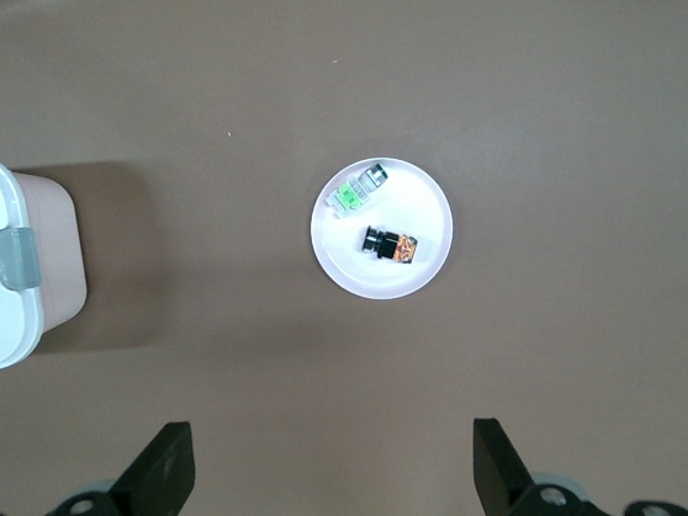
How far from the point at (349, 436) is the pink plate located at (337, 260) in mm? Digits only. 253
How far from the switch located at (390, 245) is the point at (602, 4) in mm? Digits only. 409
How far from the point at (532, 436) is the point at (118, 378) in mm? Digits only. 591
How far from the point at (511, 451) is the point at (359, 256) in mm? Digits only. 521
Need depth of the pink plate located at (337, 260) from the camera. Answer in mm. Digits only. 644
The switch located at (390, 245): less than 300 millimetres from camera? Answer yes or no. no
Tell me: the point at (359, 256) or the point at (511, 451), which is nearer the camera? point at (511, 451)
